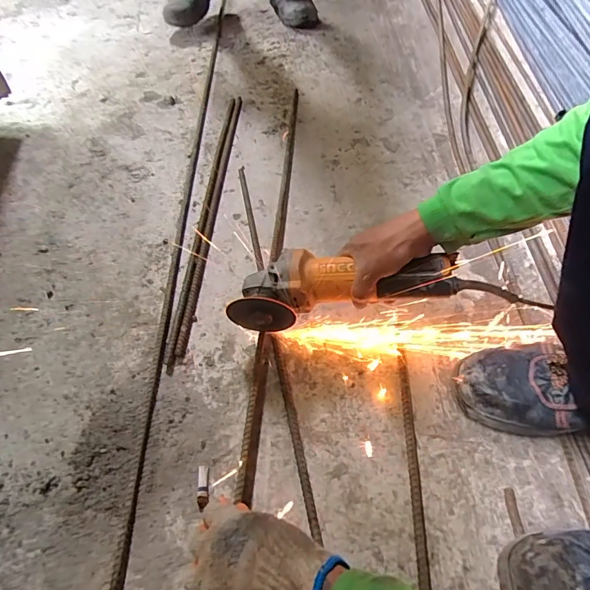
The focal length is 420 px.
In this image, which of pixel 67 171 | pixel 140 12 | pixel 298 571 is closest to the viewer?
pixel 298 571

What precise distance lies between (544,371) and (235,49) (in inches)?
43.16

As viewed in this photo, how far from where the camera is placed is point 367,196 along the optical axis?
2.495 feet

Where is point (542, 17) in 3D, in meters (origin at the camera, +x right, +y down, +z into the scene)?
(0.682, -0.766, 1.149)

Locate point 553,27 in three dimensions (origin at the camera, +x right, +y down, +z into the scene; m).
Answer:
(0.687, -0.709, 1.104)

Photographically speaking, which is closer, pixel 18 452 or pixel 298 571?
pixel 298 571

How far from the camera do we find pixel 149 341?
58.9cm

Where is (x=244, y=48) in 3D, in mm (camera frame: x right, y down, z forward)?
(-138, -672, 1141)

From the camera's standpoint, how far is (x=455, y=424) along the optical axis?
1.677 ft

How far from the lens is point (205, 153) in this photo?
0.846 metres

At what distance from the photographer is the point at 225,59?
1.097 metres

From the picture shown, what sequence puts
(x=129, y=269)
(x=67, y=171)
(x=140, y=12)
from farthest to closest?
(x=140, y=12), (x=67, y=171), (x=129, y=269)

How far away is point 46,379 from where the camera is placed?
1.809ft

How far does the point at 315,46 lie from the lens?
113.5 centimetres

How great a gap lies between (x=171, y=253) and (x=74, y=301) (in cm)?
16.0

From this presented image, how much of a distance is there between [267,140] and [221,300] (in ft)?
1.383

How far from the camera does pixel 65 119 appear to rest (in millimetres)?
924

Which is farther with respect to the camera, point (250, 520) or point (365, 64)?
point (365, 64)

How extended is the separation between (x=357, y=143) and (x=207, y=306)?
1.588 feet

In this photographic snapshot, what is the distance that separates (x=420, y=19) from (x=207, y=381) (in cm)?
123.9

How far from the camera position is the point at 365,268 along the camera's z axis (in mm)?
485

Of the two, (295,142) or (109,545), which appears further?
(295,142)

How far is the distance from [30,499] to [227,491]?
8.52 inches
